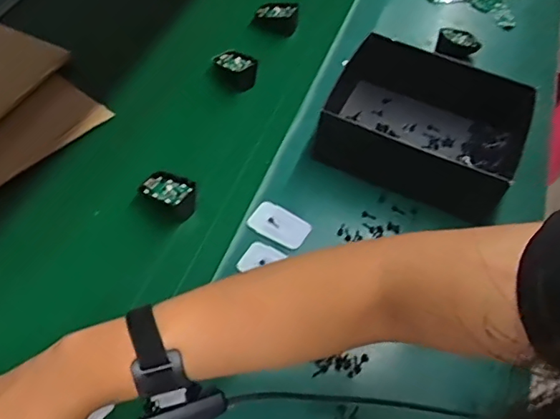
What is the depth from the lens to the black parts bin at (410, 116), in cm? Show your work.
Opposite edges: (333, 88), (519, 161)
Physical span across the view ≈ 25.9 cm
Span in the image = √((519 - 333)² + (161 - 88)²) = 200 px
Focal length ≈ 530 px
Distance = focal length × physical span / span in the image = 530 × 25.9 / 200 = 68.6 cm
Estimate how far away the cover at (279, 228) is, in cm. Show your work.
Opposite edges: (253, 211), (303, 241)
Physical span across the view ≈ 6.9 cm
Span in the image = √((303 - 253)² + (241 - 211)²) = 58 px
Distance = focal length × physical span / span in the image = 530 × 6.9 / 58 = 63.1 cm
